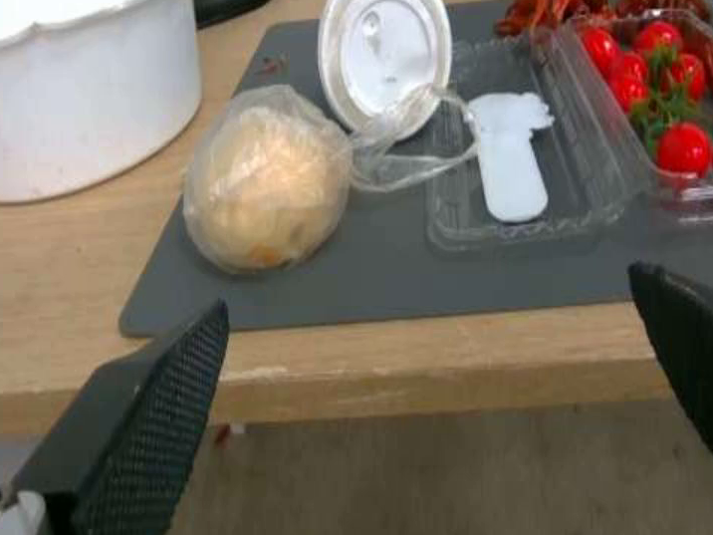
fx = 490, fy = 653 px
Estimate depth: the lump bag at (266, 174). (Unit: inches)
around 9.9 inches
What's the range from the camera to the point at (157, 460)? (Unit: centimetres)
around 8.9 centimetres
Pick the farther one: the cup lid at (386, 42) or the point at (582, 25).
the point at (582, 25)
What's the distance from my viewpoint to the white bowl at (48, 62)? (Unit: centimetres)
around 30.4 centimetres
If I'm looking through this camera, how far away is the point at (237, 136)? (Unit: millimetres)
around 257 millimetres
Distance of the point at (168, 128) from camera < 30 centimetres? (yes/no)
no
